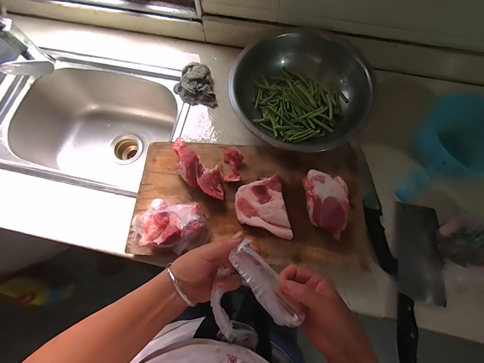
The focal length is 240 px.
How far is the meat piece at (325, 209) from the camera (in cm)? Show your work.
Edges: (323, 172), (335, 239)
Actual size parallel to the image plane ≈ 12.6 cm
Size in pixels = √((335 - 323)² + (239 - 172)²) = 68 px
Distance = focal length · actual size / size in pixels = 240 · 12.6 / 68 = 44.5 cm
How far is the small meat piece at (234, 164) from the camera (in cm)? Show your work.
Edges: (233, 147), (234, 182)
Actual size parallel to the image plane ≈ 7.1 cm
Size in pixels = √((234 - 233)² + (182 - 147)²) = 35 px
Distance = focal length · actual size / size in pixels = 240 · 7.1 / 35 = 48.7 cm
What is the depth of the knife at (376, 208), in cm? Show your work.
Edges: (352, 141), (390, 274)
Actual size parallel to the image plane ≈ 29.5 cm
Size in pixels = √((390 - 352)² + (274 - 141)²) = 138 px
Distance = focal length · actual size / size in pixels = 240 · 29.5 / 138 = 51.3 cm
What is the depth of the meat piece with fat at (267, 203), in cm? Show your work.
Edges: (274, 174), (289, 239)
Actual size parallel to the image plane ≈ 12.5 cm
Size in pixels = √((289 - 274)² + (239 - 174)²) = 67 px
Distance = focal length · actual size / size in pixels = 240 · 12.5 / 67 = 44.8 cm
